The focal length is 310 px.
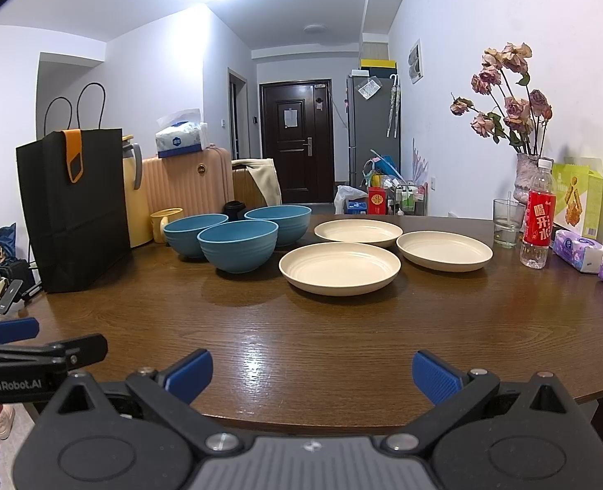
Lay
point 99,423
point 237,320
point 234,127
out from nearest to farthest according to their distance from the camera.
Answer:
point 99,423 → point 237,320 → point 234,127

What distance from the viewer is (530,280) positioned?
0.465 m

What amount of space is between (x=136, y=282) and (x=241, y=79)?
171.48 inches

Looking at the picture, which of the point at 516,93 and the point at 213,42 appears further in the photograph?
the point at 213,42

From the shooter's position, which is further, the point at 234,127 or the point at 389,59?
the point at 234,127

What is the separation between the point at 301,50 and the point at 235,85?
1.348 meters

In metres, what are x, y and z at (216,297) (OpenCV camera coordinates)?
(-0.136, 0.081, 0.473)

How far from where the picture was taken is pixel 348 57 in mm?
4523

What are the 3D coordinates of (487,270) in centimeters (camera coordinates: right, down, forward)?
(36.0, 4.2, 51.6)

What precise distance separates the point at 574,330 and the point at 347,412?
1.185 feet

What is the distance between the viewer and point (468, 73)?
1277 mm

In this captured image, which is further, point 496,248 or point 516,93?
point 516,93

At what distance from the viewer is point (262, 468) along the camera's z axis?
4.3 centimetres

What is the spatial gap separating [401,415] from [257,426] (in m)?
0.129

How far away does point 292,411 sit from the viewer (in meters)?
0.247

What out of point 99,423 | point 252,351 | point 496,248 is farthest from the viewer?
point 496,248

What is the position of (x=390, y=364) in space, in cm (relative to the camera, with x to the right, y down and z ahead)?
(9.5, 12.5, 29.8)

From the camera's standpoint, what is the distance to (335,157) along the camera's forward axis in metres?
5.143

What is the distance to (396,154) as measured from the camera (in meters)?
3.285

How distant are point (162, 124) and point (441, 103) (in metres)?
1.764

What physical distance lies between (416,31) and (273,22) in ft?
7.471

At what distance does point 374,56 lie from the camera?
11.532 ft

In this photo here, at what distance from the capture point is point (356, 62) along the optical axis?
4535 mm
